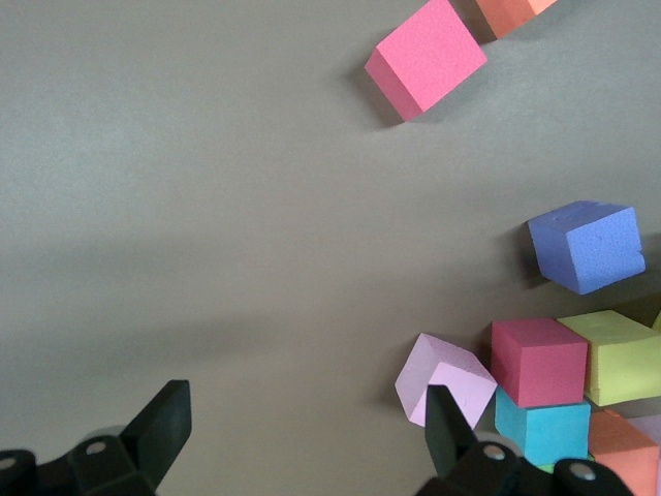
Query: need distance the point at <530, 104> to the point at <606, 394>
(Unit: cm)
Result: About 26.9 cm.
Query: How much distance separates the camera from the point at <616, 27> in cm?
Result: About 35.1 cm.
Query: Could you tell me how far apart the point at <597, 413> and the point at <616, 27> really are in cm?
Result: About 38.5 cm.
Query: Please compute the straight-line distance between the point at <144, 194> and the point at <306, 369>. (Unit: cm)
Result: About 22.5 cm.
